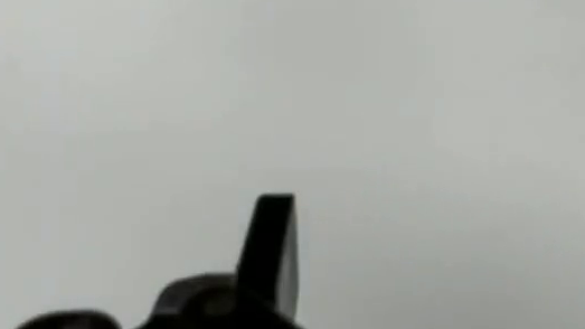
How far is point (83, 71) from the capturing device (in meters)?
0.51

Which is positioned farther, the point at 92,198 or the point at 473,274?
the point at 92,198

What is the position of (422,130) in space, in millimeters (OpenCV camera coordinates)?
(73, -19, 454)

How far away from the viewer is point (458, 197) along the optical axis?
1.479ft

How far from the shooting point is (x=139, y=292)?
1.657 feet

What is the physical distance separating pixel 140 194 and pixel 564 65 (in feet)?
0.84

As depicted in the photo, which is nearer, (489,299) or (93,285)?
(489,299)

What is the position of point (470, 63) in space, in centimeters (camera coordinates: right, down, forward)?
(9.9, -5.6, 44.5)

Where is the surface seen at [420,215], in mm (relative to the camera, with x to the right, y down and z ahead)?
(72, 28, 457)

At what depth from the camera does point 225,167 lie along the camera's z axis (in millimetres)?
487

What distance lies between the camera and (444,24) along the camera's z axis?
44.8 cm

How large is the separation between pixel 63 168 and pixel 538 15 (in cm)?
29.6

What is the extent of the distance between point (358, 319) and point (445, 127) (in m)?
0.12

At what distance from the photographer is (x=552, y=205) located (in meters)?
0.44

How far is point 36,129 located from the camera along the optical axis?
20.44 inches

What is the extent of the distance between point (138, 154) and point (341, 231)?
5.18 inches

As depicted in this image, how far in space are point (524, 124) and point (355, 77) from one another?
0.10 metres

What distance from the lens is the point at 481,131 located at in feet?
1.46

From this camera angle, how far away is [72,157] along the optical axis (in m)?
0.51
